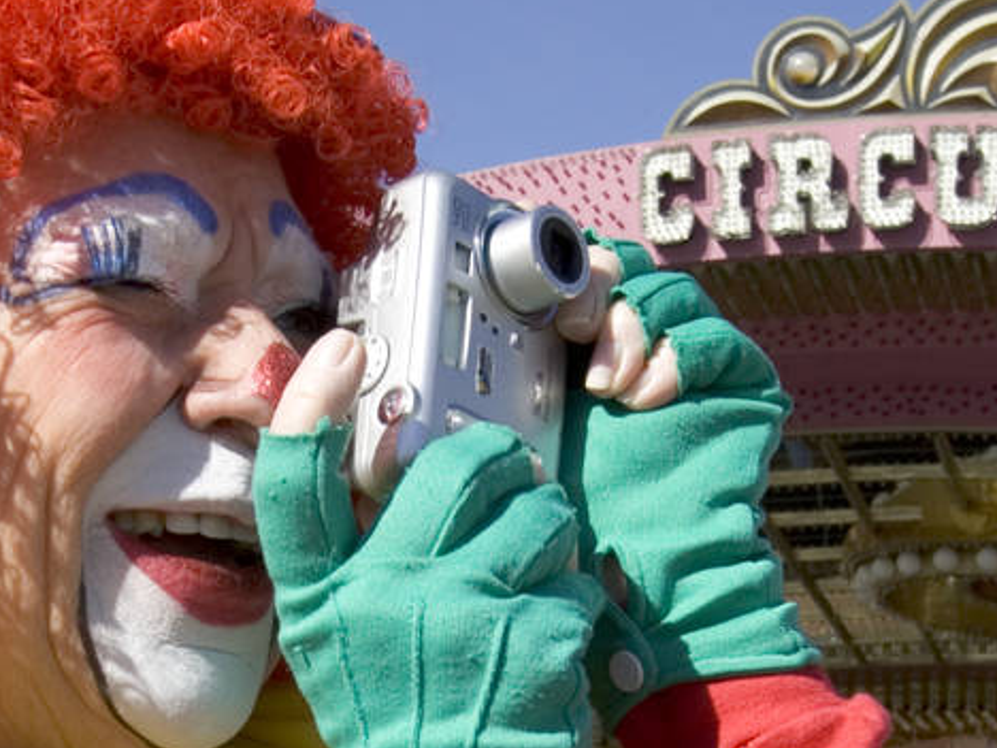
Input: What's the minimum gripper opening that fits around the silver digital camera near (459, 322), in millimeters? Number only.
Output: 99
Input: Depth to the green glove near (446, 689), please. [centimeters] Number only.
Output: 84.3
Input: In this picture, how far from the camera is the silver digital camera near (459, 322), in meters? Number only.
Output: 0.930
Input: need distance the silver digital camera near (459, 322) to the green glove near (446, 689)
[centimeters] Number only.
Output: 14.2
